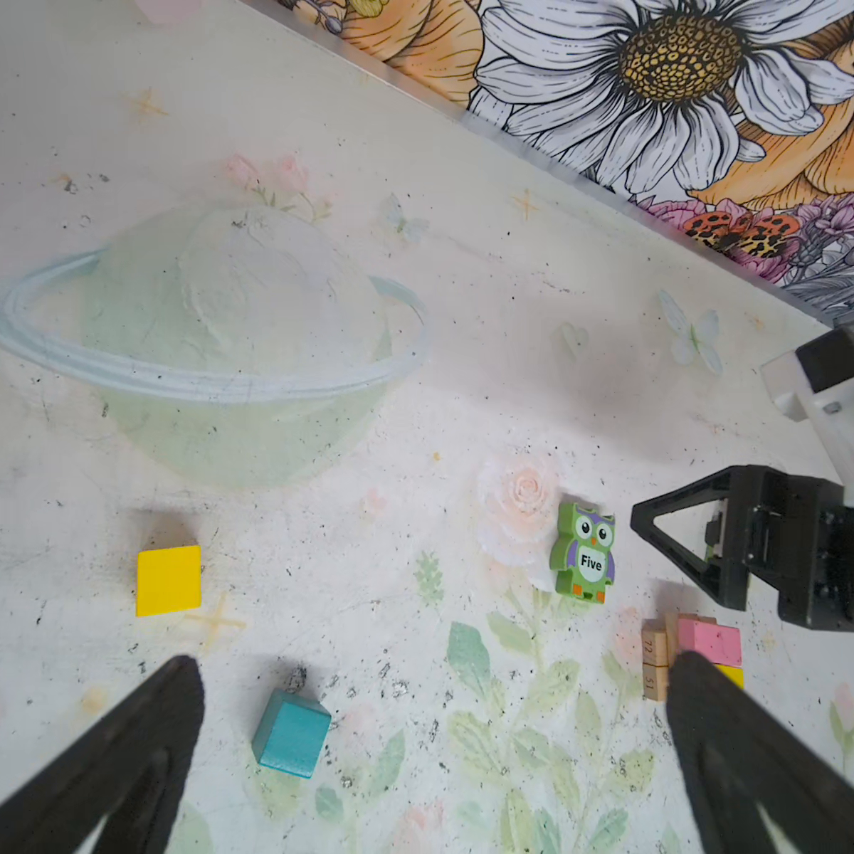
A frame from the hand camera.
the teal cube L-R distance from jaws: 3.1 inches to the left
fingertip plane to the teal cube: 3.9 inches
gripper-frame up/down to the teal cube: 6.9 inches down
